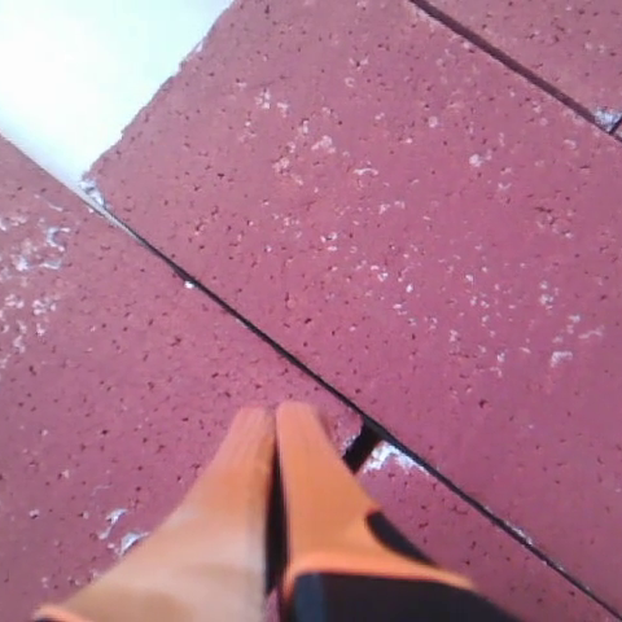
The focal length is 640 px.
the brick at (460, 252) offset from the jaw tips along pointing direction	92 millimetres
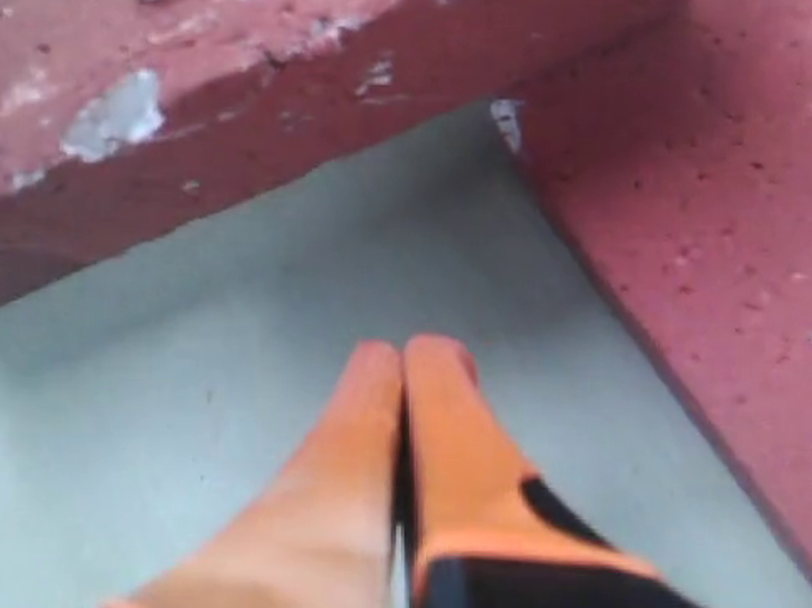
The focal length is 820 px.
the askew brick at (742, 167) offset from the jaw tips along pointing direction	33 millimetres
